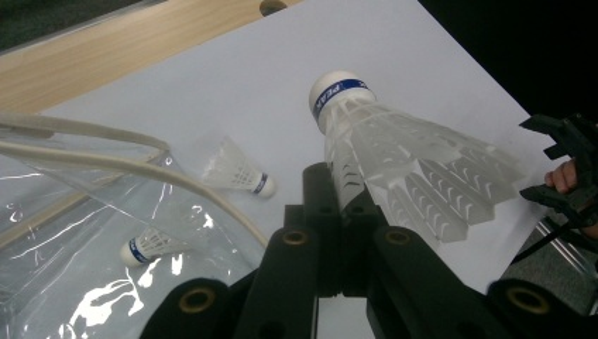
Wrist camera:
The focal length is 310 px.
**Considering the location of the white shuttlecock @ (150, 245), what displacement along the camera's left/right, up/down and forward/back would the bag @ (100, 197) need to reach it? (Unit: cm)**
Right: 6.7cm, down: 4.3cm and back: 3.0cm.

**Would you say the white shuttlecock is narrower than 1cm?**
No.

